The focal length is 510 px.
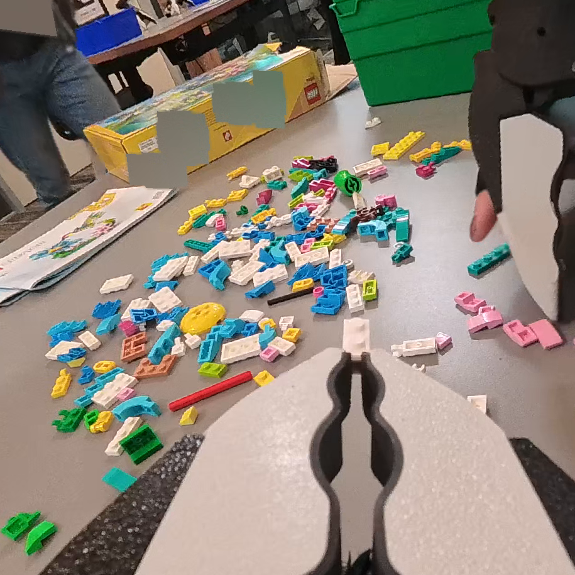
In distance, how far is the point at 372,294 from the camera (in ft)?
0.97

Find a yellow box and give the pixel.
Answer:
[202, 105]

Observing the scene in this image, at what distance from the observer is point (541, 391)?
197mm

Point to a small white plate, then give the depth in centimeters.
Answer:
[355, 334], 13.6 centimeters

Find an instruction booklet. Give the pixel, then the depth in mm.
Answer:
(62, 245), 573 mm

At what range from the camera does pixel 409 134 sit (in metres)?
0.49

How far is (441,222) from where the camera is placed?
349 millimetres

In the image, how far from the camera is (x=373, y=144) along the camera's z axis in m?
0.53
